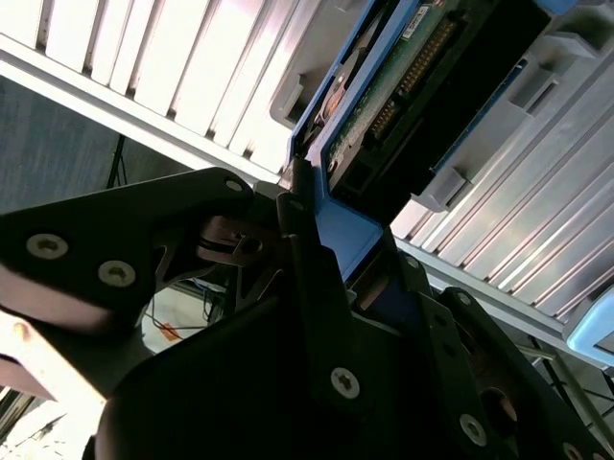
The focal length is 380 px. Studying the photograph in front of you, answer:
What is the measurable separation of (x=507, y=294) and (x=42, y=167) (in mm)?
1442

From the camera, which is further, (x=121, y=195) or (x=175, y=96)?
(x=175, y=96)

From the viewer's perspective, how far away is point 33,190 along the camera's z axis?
1.33 meters

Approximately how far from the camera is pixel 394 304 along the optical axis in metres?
0.11

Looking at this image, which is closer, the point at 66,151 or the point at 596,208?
the point at 596,208

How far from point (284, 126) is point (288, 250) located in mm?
280

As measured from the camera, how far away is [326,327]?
2.91 inches

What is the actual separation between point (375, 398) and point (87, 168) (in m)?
1.45

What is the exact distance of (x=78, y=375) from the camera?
6.1 cm

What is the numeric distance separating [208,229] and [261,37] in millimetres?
273

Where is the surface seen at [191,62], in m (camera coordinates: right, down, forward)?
(-0.101, -0.146, 0.333)

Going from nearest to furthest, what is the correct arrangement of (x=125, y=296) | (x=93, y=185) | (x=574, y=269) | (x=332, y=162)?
(x=125, y=296) < (x=332, y=162) < (x=574, y=269) < (x=93, y=185)

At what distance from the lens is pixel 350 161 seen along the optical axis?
12.2 cm

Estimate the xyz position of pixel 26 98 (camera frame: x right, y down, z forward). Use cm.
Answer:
(-86.8, -40.3, 116.6)

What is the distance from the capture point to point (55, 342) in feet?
0.21

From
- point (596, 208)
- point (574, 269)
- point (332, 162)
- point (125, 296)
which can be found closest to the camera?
point (125, 296)

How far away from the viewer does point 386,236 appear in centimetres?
13.6

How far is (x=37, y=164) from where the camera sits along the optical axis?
128.2 centimetres

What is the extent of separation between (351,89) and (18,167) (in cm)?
151.9

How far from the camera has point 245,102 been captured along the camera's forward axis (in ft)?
1.15

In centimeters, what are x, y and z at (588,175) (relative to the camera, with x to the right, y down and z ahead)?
(28.8, -5.3, 38.2)

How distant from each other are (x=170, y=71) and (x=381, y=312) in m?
0.31

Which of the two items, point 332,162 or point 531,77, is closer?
point 332,162
